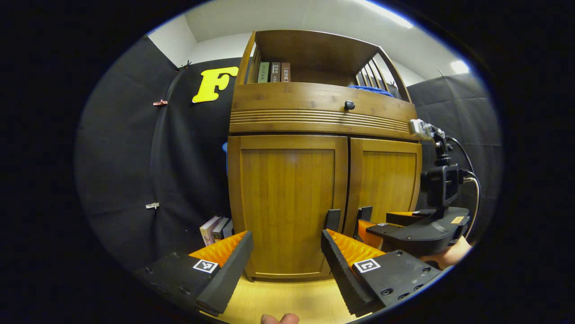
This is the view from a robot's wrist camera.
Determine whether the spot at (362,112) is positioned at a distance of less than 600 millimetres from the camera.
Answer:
yes
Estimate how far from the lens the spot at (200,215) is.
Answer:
Roughly 718 millimetres.
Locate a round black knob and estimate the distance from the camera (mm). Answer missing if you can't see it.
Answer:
(349,105), 290 millimetres
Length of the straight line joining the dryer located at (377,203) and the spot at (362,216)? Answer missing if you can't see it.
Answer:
missing
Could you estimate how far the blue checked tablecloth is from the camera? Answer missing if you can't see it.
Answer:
missing
